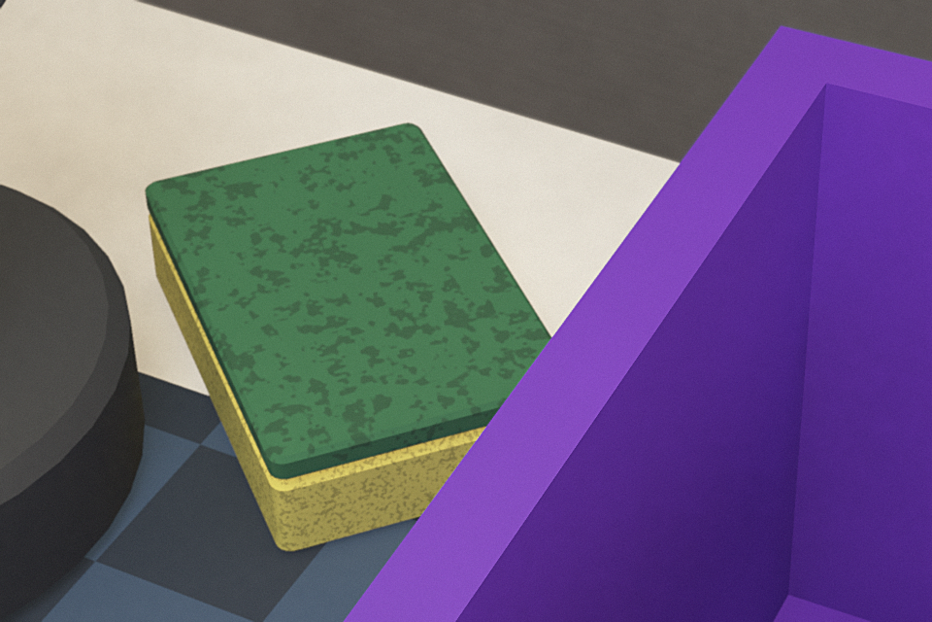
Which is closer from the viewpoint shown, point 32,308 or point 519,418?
point 519,418

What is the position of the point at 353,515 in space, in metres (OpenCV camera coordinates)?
(-0.022, 0.040, 0.502)

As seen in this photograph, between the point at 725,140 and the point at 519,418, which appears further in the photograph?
the point at 725,140

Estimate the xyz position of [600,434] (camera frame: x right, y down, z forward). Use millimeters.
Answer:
(19, 17, 356)

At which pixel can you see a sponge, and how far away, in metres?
(342, 324), 0.518 metres

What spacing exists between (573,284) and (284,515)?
0.10 m

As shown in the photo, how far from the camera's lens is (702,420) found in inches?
15.78

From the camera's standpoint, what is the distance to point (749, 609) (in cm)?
46.3

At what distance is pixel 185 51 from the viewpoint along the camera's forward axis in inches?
25.45

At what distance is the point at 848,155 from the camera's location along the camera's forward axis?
1.379 ft

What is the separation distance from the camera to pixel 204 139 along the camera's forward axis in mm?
616

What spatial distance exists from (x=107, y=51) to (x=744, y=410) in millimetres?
276

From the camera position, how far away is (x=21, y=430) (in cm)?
48.2

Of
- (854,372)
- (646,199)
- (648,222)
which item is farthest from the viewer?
(646,199)

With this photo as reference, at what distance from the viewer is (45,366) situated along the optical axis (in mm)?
496

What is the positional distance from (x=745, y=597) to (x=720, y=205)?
96mm

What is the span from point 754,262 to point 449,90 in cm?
46.3

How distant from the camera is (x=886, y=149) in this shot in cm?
41.6
